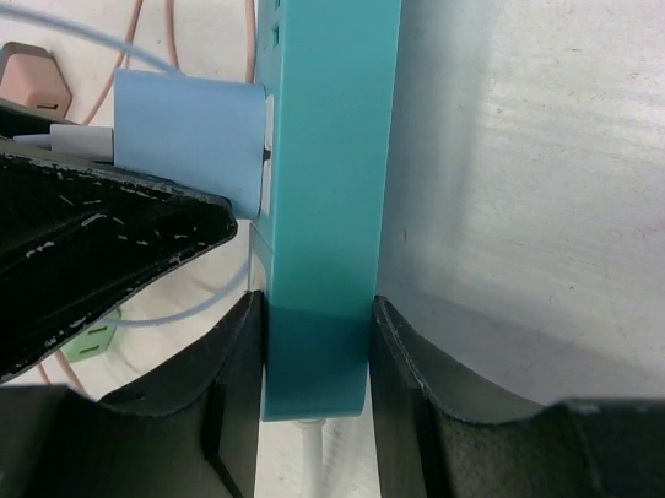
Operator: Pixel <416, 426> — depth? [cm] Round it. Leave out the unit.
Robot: 7
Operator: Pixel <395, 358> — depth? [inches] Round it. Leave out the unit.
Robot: 4
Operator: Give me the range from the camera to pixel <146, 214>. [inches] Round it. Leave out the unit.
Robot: 5
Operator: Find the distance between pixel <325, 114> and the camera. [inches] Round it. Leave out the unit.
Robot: 5
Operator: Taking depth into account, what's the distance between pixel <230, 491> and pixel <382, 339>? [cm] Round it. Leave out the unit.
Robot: 4
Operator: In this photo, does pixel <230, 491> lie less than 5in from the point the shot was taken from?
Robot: Yes.
